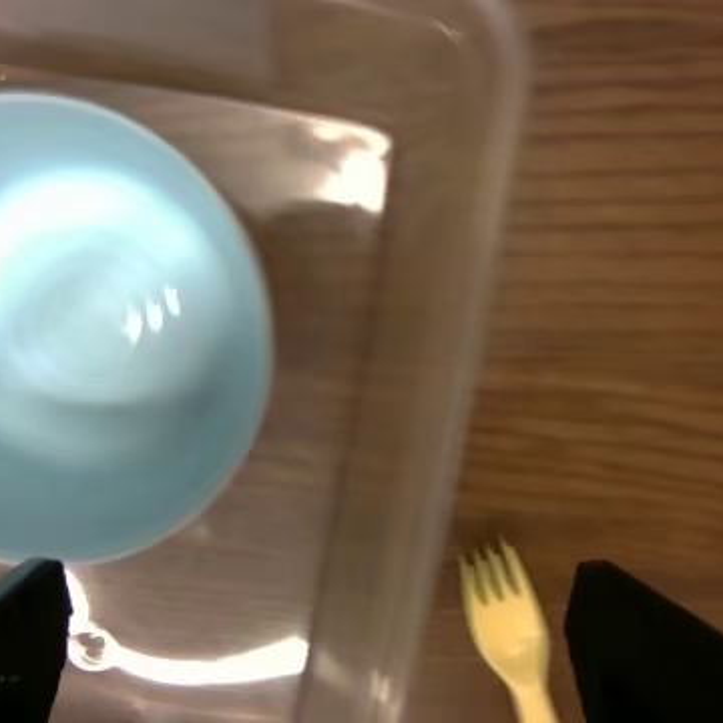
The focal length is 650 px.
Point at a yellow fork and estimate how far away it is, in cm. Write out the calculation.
Position in the image: (503, 609)
Endpoints: (478, 648), (545, 625)
Size in the image = sqrt((545 - 478)**2 + (648 - 625)**2) = 71 px
Physical size ~ 2.6 cm
Depth = focal length * physical size / size in the image = 650 * 2.6 / 71 = 23.8 cm
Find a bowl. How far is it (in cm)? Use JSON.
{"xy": [29, 300], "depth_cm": 20.8}
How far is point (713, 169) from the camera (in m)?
0.22
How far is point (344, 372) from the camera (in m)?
0.23
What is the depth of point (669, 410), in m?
0.23
